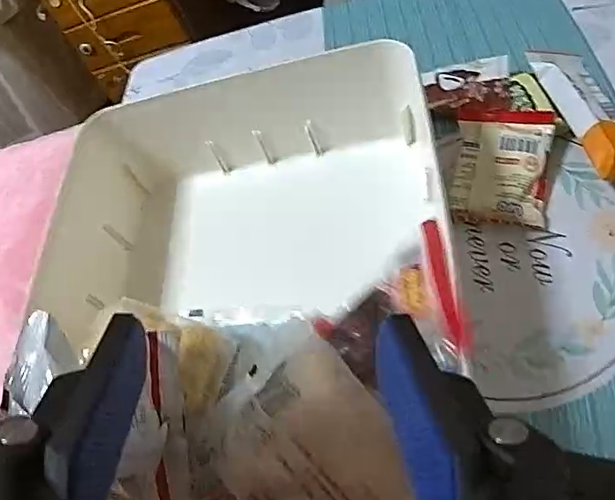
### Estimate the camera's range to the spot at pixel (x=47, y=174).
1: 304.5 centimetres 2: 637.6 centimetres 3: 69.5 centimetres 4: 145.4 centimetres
3: 69.5 centimetres

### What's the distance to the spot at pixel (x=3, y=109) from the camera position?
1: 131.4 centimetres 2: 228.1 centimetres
1: 131.4 centimetres

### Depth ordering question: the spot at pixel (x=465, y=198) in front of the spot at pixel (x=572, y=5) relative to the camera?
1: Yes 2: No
1: Yes

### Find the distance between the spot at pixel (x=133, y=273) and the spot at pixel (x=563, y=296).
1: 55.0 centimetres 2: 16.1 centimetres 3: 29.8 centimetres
3: 29.8 centimetres

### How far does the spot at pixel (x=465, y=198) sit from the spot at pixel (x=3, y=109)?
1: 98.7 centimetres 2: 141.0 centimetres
2: 141.0 centimetres

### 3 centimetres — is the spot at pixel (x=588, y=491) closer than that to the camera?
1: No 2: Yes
1: No

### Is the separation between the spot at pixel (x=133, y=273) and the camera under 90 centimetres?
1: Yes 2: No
1: Yes

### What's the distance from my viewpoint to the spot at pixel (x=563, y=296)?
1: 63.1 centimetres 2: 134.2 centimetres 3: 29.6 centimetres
3: 29.6 centimetres

